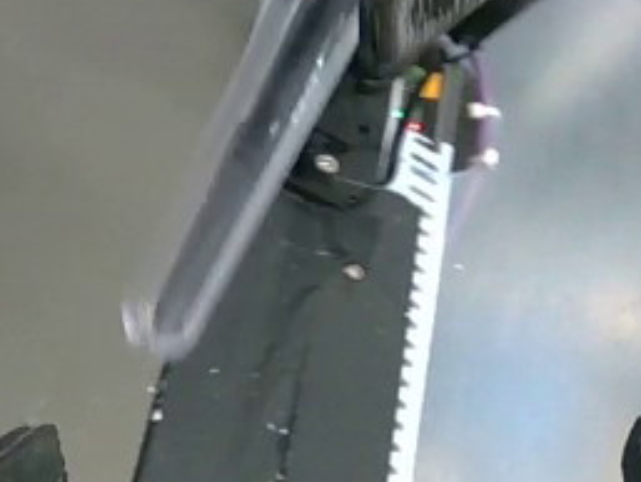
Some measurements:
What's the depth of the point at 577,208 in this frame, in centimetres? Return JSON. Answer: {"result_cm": 59.2}
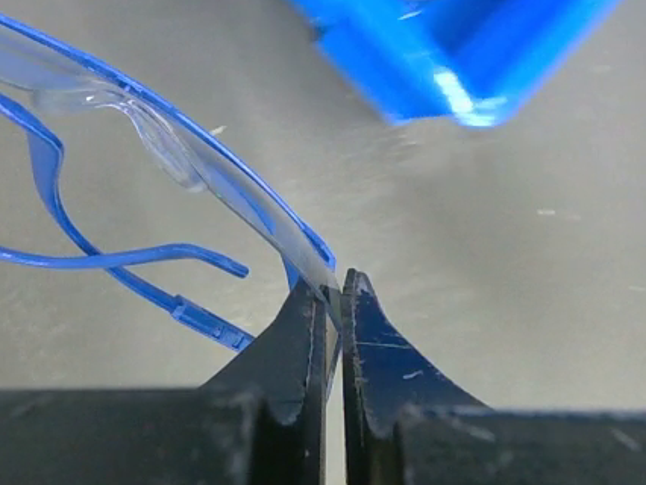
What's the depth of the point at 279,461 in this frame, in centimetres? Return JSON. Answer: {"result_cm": 4.6}
